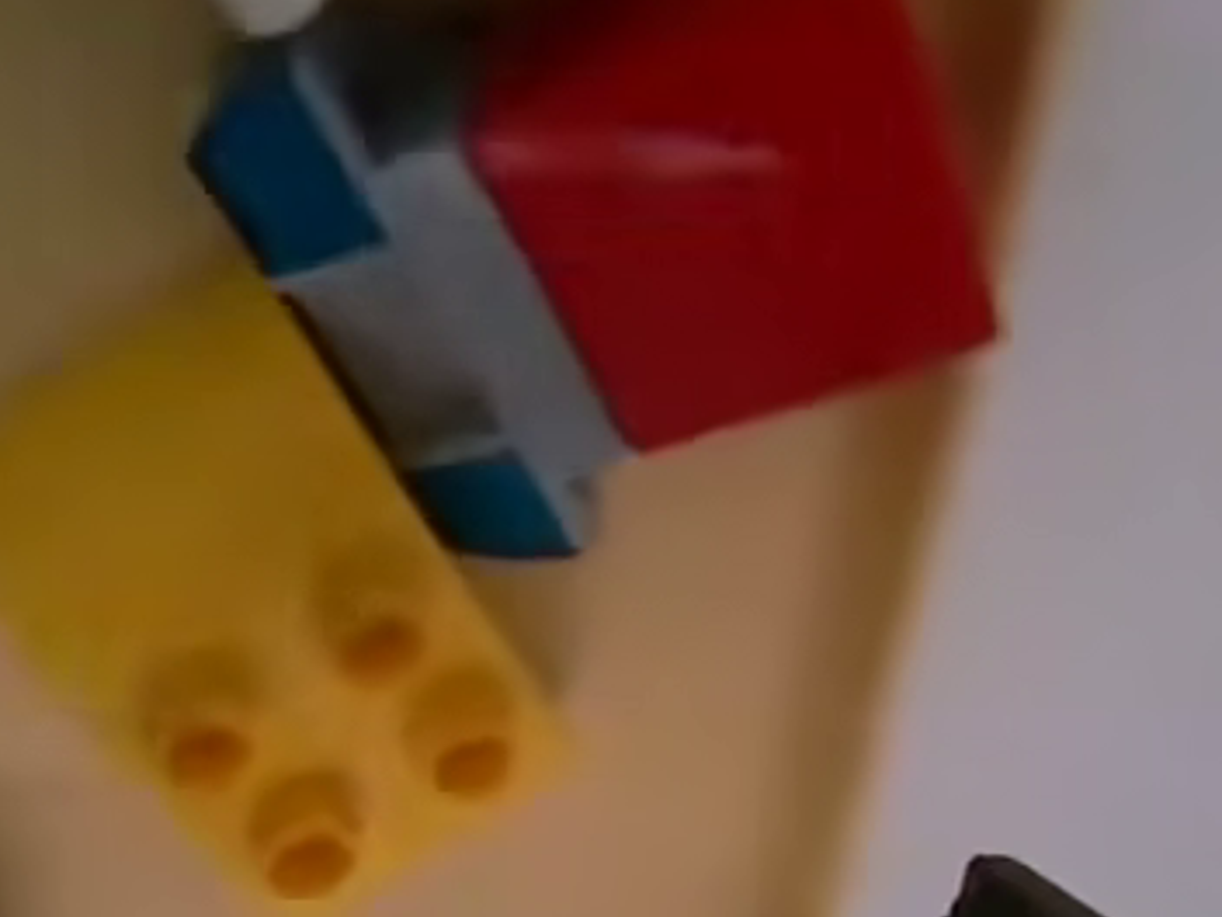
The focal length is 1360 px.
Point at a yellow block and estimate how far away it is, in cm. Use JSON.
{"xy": [199, 543], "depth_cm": 10.7}
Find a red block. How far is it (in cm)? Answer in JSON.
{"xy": [716, 161], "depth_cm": 9.3}
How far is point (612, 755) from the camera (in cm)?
15.3
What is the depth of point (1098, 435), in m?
0.15
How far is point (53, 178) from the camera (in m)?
0.11
